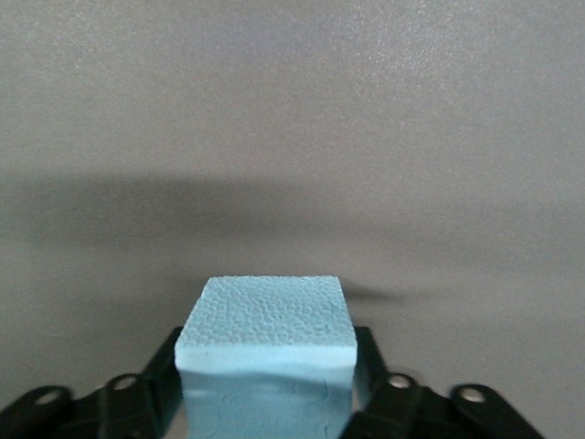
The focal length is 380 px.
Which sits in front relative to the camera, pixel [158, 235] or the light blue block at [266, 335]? the light blue block at [266, 335]
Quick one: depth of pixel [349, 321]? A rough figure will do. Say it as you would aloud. thirteen centimetres
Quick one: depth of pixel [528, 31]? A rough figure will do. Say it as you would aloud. fifteen centimetres
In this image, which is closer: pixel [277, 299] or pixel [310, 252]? pixel [277, 299]
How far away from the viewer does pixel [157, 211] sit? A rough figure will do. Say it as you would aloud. seventeen centimetres
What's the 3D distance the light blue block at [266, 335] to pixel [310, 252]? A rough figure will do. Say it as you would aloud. six centimetres
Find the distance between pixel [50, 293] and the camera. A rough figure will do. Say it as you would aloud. eighteen centimetres
